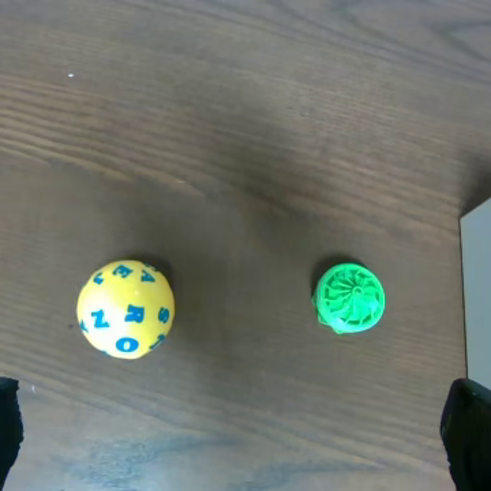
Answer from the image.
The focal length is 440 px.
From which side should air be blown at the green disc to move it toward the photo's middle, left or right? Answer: right
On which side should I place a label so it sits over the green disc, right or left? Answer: right
